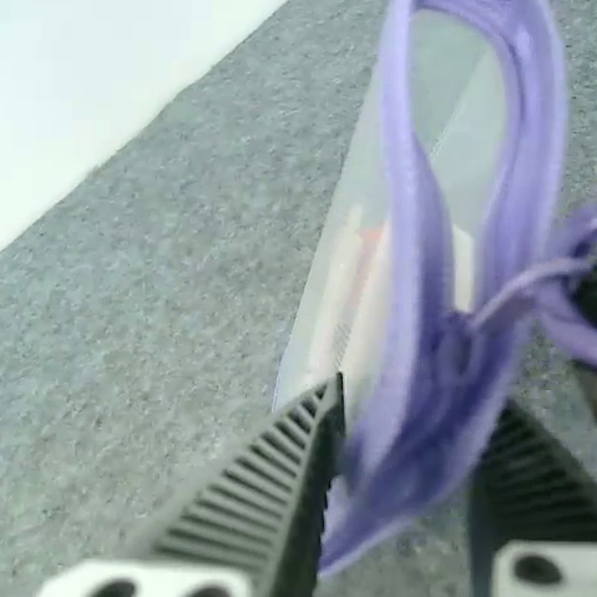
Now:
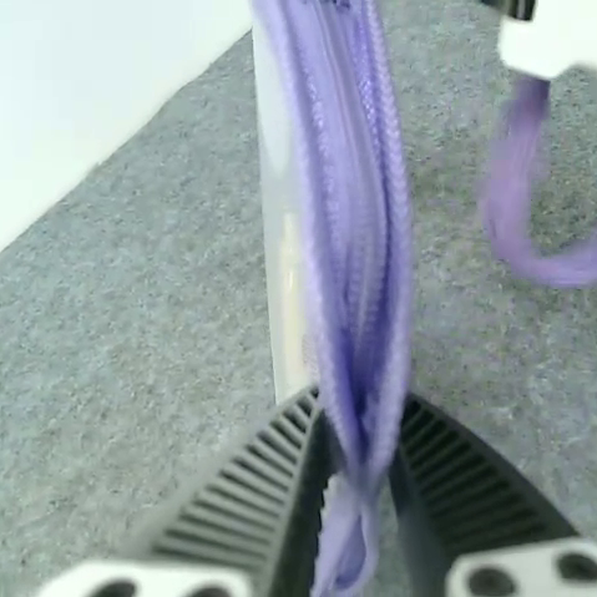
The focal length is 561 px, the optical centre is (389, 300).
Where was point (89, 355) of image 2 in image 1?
[84, 360]
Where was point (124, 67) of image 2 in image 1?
[124, 69]
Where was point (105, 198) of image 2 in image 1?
[103, 201]
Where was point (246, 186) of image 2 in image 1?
[247, 190]
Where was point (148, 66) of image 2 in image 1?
[150, 68]
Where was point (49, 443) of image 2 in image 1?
[42, 450]
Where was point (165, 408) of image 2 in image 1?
[161, 415]
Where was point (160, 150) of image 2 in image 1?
[160, 152]
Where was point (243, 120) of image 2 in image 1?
[245, 123]
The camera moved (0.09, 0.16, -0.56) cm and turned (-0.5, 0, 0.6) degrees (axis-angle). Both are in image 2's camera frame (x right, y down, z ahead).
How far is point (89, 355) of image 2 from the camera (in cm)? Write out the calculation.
Same point in image 1: (84, 360)
Lens distortion: small
Corrected for the turn = (84, 360) rotated by (0.5, 0, -0.6) degrees = (85, 358)
Shift in x = 85 - 89 = -4 px, too small to triangulate
Depth ≈ 34.6 cm
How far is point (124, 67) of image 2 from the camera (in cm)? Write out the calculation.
Same point in image 1: (124, 69)
Lens distortion: small
Corrected for the turn = (124, 69) rotated by (0.5, 0, -0.6) degrees = (121, 66)
Shift in x = 121 - 124 = -3 px, too small to triangulate
Depth ≈ 45.6 cm
